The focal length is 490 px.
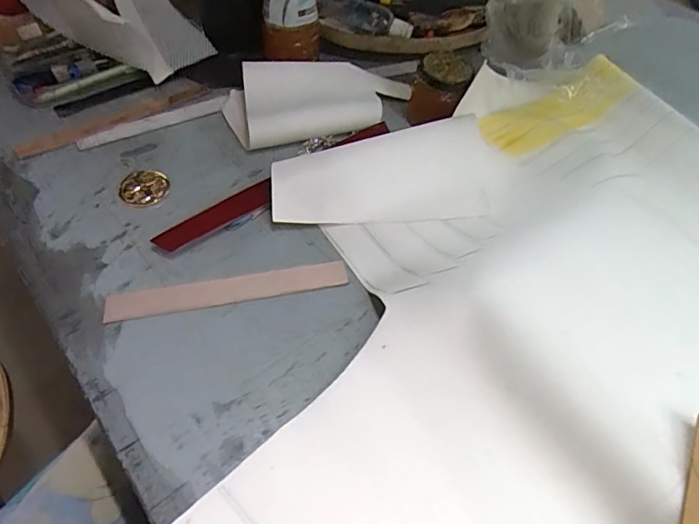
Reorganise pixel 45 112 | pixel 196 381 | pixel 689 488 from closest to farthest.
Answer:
pixel 689 488, pixel 196 381, pixel 45 112

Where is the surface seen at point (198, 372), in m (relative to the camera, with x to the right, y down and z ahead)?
(-0.111, 0.081, 0.362)

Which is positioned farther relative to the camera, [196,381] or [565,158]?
[565,158]

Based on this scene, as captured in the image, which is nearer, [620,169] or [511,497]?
[511,497]

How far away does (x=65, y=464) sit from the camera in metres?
0.474

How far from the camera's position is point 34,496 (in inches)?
18.05

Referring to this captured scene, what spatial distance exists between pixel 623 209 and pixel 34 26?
0.689m

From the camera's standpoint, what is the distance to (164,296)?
1.312 feet

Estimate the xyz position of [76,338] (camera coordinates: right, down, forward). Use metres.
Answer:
(-0.209, 0.059, 0.377)

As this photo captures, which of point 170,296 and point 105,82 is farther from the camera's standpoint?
point 105,82

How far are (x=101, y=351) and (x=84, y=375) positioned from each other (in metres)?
0.020

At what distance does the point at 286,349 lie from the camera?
37.4 cm

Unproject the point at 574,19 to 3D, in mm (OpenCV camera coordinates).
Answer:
(277, -298, 604)

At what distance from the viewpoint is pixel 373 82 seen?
0.570 meters

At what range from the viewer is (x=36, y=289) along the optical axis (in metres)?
0.400

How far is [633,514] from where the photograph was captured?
290 mm

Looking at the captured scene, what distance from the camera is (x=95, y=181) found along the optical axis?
472 mm

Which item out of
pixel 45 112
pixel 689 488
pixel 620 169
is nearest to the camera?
pixel 689 488

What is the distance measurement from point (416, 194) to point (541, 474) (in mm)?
251

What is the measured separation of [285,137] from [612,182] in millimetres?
319

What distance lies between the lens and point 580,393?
1.053 feet

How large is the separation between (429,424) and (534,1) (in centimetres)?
54.9

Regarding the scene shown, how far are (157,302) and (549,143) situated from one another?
413mm
